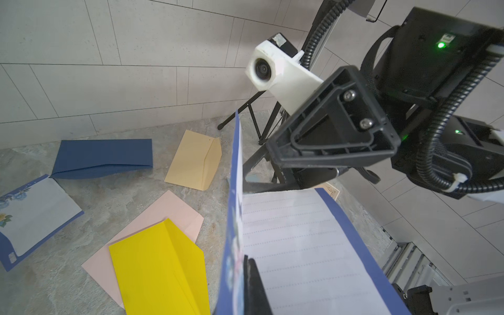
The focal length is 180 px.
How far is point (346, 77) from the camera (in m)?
0.127
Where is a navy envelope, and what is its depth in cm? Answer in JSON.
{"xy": [104, 156], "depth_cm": 47.5}
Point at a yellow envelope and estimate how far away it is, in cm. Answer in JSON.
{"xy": [158, 272], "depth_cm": 36.5}
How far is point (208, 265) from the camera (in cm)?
40.3
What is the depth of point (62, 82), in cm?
42.6
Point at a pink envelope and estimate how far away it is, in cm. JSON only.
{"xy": [163, 213], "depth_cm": 43.8}
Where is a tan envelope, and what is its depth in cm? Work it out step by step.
Pixel: (193, 160)
Edge pixels: (175, 153), (216, 170)
Size in pixels = √((216 − 175)² + (170 − 153)²) = 44 px
Real size ≈ 13.8 cm
Distance = focal length × real size / size in pixels = 180 × 13.8 / 44 = 56.5 cm
